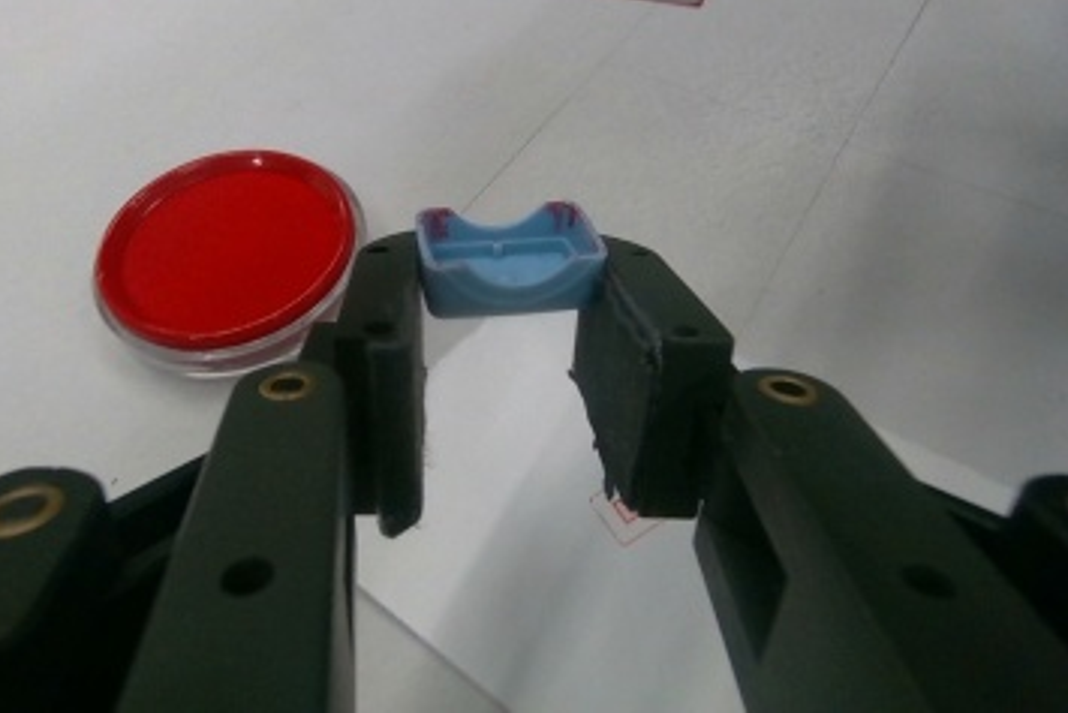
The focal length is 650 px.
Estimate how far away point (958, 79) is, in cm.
23.6
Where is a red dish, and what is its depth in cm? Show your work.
Location: (230, 260)
Opposite edges: (146, 354), (308, 159)
Apparent size = √((308 - 146)² + (354 - 159)²) = 254 px
Actual size ≈ 7.6 cm
Distance from the camera = focal length · actual size / apparent size = 650 · 7.6 / 254 = 19.4 cm
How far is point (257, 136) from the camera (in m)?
0.235
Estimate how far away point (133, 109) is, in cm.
24.8
